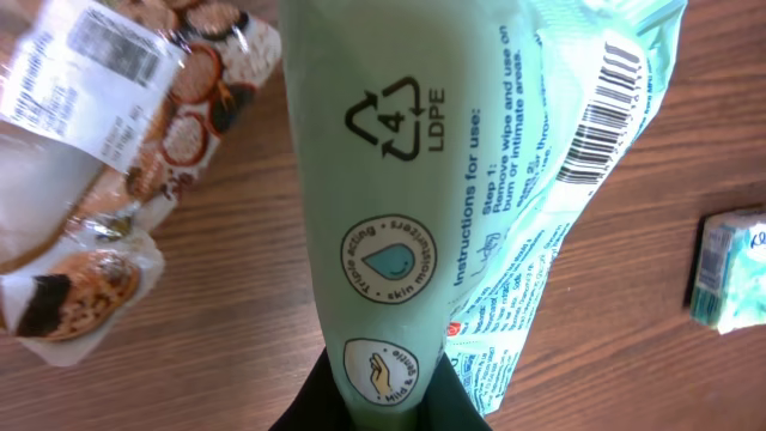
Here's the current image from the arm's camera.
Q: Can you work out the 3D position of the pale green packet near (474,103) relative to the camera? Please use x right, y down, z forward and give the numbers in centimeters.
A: (1.2, -1.5, 5.1)
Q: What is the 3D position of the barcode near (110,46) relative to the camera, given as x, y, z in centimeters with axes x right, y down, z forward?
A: (-8.9, -5.5, 12.4)
